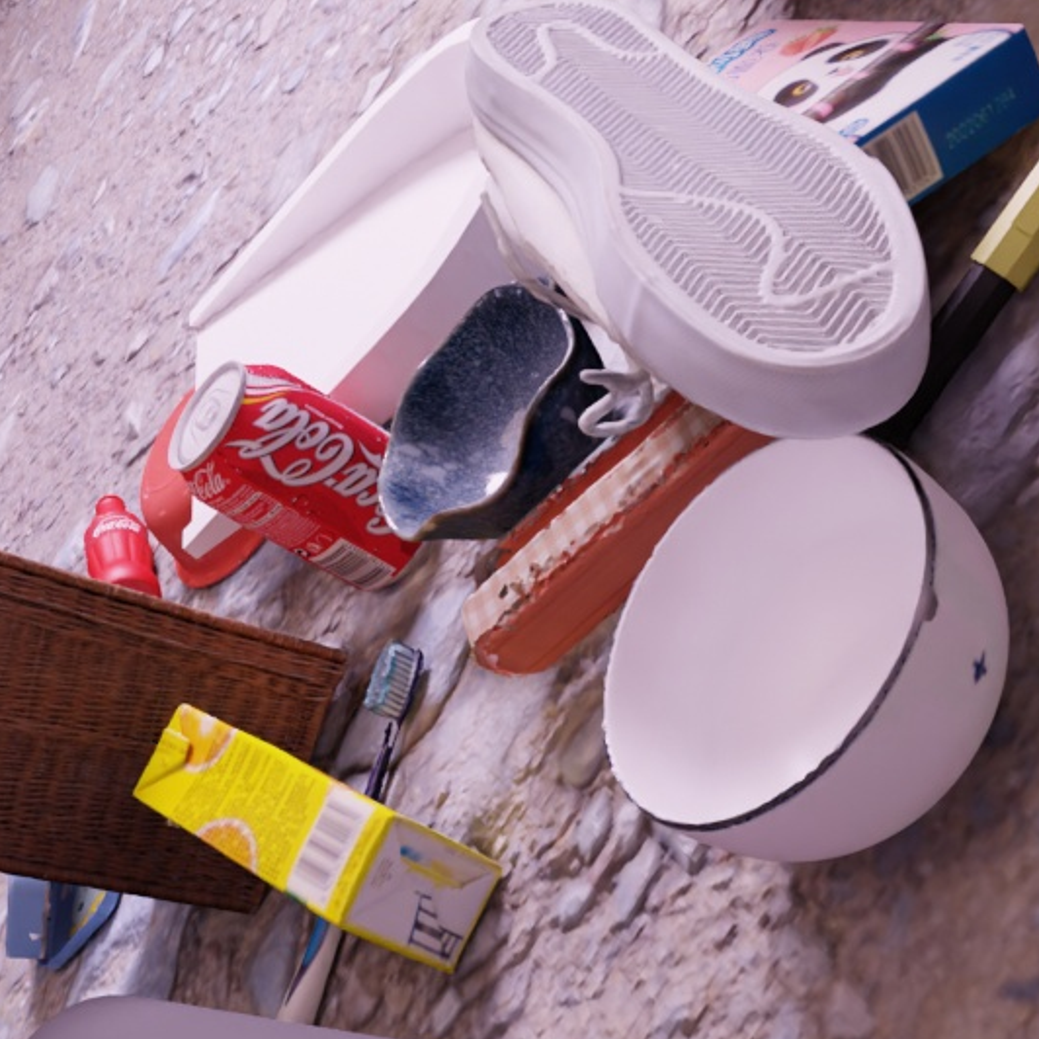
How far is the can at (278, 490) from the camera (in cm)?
74.3
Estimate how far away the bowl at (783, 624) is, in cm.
46.9
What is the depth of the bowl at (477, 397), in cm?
67.7
